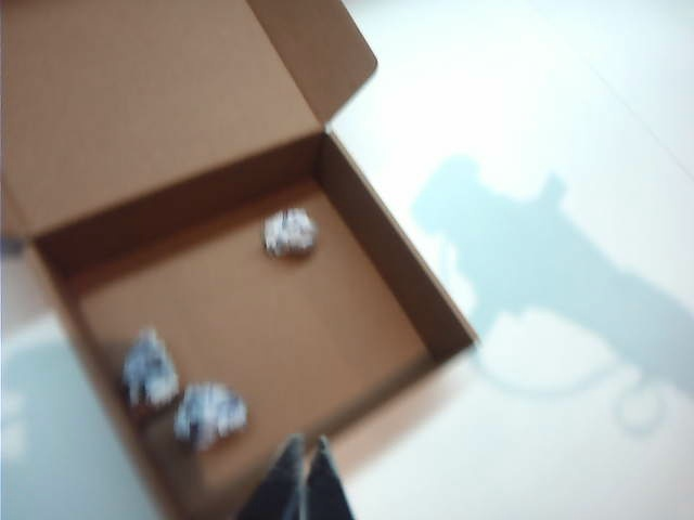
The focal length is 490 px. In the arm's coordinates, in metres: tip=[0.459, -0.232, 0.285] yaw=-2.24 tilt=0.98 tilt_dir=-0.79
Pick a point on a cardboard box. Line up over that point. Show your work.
Cardboard box: pixel (165, 121)
Spot straight below the gripper: (265, 492)
Error right in the picture ≈ -0.086 m
Error up in the picture ≈ 0.211 m
Picture right, in the arm's axes = (cos(yaw), sin(yaw)) = (cos(-2.24), sin(-2.24)) = (-0.620, -0.784)
Picture up, in the arm's axes = (-sin(yaw), cos(yaw)) = (0.784, -0.620)
Move = error right × picture right + error up × picture up = -0.086 × (-0.620, -0.784) + 0.211 × (0.784, -0.620) = (0.219, -0.063) m
New position = tip + move = (0.459, -0.232) + (0.219, -0.063) = (0.678, -0.295) m
Distance to move = √(0.219² + (-0.063)²) = 0.228 m
Lined up before moving (within 0.02 m)? 0.228 ≥ 0.02, so no
